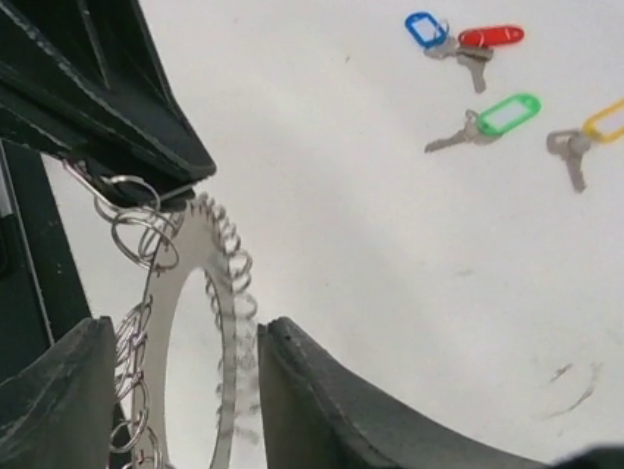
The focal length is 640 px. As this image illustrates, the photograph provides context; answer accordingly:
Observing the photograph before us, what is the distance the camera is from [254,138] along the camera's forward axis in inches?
20.26

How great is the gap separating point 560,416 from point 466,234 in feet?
0.417

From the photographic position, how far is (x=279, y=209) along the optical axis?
18.39 inches

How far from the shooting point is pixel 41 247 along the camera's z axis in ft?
1.559

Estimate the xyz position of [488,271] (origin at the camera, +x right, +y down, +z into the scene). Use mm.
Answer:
(105, 23, 416)

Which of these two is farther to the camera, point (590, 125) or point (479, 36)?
point (479, 36)

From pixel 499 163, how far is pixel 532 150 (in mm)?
24

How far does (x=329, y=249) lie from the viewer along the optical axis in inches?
17.33

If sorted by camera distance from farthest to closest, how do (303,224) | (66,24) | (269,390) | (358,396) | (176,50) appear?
(176,50), (303,224), (66,24), (269,390), (358,396)

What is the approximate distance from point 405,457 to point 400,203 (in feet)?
1.283

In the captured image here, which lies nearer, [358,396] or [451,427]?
[358,396]

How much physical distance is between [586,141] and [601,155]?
15 millimetres

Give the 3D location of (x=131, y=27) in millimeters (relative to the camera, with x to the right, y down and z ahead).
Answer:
(-58, -67, 199)

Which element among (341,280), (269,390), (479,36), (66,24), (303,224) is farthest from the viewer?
(479,36)

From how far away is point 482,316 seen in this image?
0.398m

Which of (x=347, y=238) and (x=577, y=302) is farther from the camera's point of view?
(x=347, y=238)

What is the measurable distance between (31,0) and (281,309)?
0.887 feet

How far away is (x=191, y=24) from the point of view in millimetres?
629

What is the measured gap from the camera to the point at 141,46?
7.81 inches

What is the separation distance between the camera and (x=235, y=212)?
470 mm

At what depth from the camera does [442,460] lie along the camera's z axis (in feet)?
0.235

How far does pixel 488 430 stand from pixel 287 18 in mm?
414

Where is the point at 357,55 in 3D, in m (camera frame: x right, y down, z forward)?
(0.036, -0.152, 0.560)
